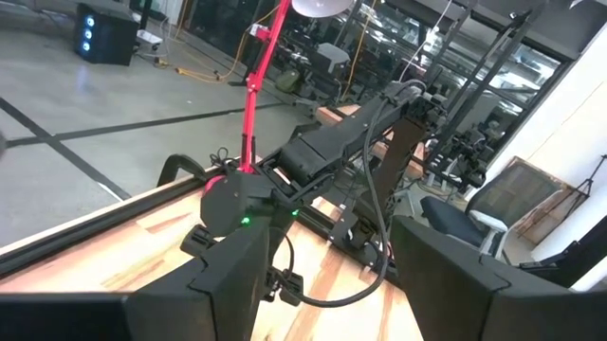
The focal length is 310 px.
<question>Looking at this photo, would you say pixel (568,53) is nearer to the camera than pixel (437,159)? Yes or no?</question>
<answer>No.</answer>
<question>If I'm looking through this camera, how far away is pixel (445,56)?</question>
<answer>12.7 ft.</answer>
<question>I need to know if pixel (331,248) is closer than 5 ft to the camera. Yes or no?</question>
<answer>Yes.</answer>
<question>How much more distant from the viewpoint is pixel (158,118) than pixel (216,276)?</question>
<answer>8.7 ft.</answer>
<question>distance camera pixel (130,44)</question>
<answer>10.7 ft.</answer>
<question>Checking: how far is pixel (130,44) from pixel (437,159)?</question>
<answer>10.8 ft.</answer>
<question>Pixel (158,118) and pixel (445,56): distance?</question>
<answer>11.3 ft.</answer>
